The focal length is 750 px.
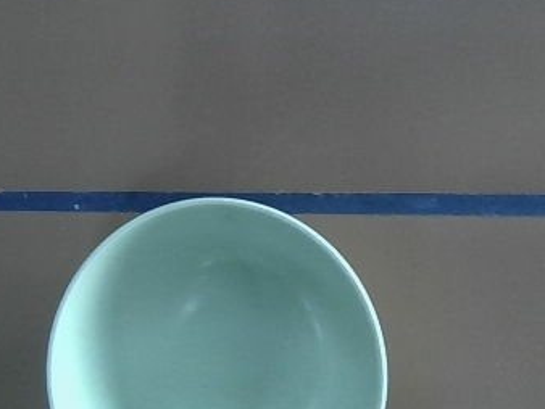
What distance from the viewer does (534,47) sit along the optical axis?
1.094ft

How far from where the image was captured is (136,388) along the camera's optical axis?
1.115ft

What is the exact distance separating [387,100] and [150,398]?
0.174m

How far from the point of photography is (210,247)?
1.086 ft

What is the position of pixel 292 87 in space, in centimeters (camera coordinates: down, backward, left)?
(-5.5, -35.2, -1.0)

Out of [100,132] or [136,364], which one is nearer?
[136,364]

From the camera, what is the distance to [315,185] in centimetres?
34.9

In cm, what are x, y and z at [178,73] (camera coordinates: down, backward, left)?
(-6.4, -36.1, 4.6)

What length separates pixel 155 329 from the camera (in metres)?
0.345

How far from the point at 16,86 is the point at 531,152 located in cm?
25.0

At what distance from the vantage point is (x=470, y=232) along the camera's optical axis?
0.335 m

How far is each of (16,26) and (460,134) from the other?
0.225 metres

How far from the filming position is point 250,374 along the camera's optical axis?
34.2 cm

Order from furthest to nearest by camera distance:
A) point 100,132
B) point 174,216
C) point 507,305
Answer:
point 100,132 → point 507,305 → point 174,216

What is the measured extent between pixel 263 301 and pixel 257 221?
5.1 centimetres

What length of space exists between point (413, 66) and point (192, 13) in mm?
110

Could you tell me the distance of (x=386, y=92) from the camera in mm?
344

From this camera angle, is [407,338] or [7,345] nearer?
[407,338]

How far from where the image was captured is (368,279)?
0.344 m

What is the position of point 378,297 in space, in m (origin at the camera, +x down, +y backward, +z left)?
(0.042, -0.343, -0.049)

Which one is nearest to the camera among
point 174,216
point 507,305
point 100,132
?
point 174,216

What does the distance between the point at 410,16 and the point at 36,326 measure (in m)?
0.233
